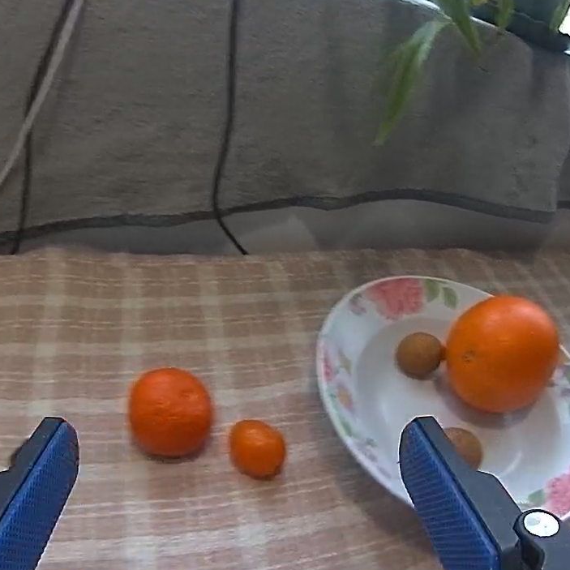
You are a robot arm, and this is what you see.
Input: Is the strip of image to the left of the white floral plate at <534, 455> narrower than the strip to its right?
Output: no
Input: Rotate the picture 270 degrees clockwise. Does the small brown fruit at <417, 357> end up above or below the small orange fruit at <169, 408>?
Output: above
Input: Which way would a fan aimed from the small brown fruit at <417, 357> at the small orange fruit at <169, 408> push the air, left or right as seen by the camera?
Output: left
